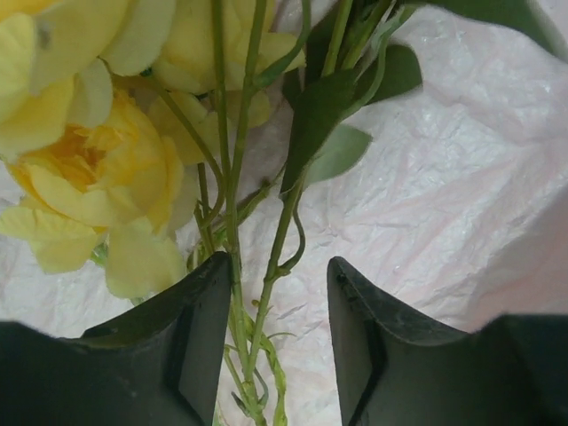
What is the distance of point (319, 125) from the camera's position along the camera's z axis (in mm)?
118

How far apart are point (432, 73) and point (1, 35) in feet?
0.44

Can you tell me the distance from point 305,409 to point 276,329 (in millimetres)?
92

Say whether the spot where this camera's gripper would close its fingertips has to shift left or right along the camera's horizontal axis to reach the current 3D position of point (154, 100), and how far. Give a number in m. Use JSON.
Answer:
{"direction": "left", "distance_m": 0.035}

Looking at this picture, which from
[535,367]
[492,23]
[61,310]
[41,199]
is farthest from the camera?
[61,310]

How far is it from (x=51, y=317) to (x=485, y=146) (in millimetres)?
206

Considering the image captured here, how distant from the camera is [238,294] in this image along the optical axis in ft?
0.57

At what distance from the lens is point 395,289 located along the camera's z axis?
215mm

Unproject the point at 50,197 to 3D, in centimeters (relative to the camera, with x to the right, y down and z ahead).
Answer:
(-5.8, -0.4, 9.4)

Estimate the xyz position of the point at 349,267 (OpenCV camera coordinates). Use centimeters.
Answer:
(2.1, 1.7, 12.2)

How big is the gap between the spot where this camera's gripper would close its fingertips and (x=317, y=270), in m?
0.05

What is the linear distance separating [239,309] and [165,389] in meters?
0.12

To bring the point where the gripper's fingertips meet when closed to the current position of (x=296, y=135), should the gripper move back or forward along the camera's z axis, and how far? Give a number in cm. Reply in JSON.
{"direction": "back", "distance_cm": 2.4}

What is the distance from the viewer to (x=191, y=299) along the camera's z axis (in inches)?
3.69

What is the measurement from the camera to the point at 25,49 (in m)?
0.07

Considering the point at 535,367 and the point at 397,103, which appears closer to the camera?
the point at 535,367

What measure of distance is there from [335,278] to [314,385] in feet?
0.55

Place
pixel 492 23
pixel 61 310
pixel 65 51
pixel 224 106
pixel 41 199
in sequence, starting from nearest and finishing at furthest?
pixel 65 51
pixel 41 199
pixel 224 106
pixel 492 23
pixel 61 310

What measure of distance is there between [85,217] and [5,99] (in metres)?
0.03

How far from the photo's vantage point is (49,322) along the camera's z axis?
6.61 inches

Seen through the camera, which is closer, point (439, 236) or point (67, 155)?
point (67, 155)

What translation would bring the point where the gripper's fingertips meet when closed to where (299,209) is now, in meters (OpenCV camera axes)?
(0.010, -0.020, 0.020)

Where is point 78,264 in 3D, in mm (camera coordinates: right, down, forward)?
(-60, 15, 111)

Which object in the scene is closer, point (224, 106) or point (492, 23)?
point (224, 106)

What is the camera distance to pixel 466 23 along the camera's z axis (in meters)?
0.14

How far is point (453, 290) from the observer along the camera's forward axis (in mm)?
218

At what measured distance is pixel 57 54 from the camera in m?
0.07
